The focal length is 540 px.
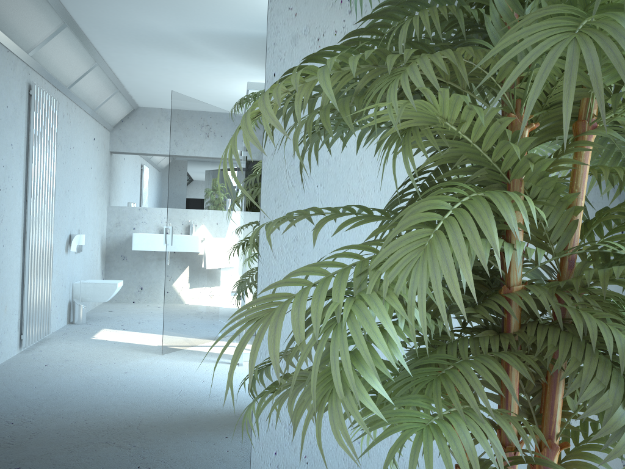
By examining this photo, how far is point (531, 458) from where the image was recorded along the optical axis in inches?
31.7

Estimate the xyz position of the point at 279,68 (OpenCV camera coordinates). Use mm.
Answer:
(-113, -575, 1871)

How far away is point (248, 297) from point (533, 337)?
1.22 m

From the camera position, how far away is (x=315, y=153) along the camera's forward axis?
3.80 ft

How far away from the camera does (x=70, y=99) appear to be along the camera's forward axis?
70.2 inches

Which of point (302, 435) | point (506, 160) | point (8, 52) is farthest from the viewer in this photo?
point (8, 52)

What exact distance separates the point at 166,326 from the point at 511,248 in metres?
1.35

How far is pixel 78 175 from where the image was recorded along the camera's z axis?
179 cm

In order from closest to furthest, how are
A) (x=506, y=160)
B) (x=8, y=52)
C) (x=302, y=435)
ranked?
1. (x=302, y=435)
2. (x=506, y=160)
3. (x=8, y=52)

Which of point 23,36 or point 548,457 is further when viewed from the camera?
point 23,36

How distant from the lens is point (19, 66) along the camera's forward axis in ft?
5.77

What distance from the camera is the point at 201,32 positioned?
72.7 inches

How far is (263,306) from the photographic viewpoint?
2.26 ft

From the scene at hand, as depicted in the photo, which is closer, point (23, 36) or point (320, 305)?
point (320, 305)

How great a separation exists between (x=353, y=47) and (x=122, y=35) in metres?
1.19

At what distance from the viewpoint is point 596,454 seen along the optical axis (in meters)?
2.08

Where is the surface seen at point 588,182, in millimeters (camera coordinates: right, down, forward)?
(1049, -198, 2055)

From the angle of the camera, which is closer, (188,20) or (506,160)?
(506,160)

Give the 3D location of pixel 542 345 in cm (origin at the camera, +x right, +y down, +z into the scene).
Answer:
(32, 16, 76)

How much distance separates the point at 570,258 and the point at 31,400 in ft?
5.58

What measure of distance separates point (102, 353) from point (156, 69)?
0.97 metres

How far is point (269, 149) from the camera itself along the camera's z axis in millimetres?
1869

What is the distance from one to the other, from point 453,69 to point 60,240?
146 cm
